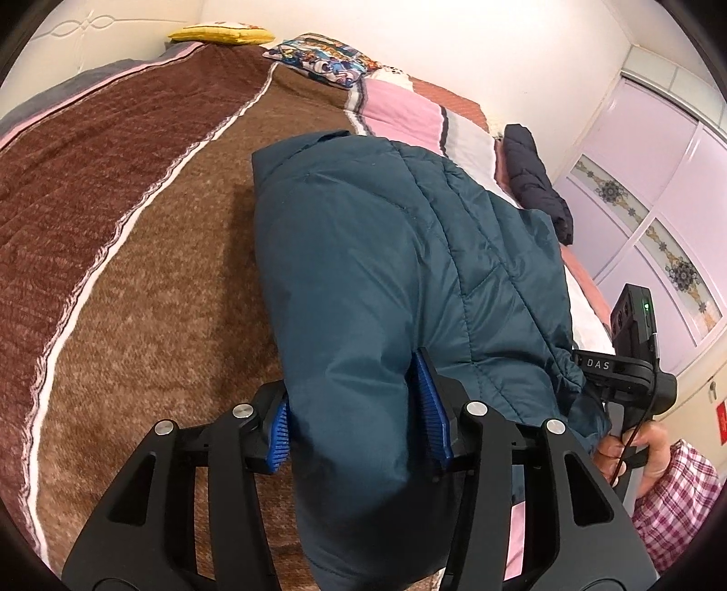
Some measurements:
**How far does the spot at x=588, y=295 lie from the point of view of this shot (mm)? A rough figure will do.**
682

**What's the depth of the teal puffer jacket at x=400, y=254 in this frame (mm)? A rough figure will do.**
122

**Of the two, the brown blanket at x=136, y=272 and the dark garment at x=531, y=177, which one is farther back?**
dark garment

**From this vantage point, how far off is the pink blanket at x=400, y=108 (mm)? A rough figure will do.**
891

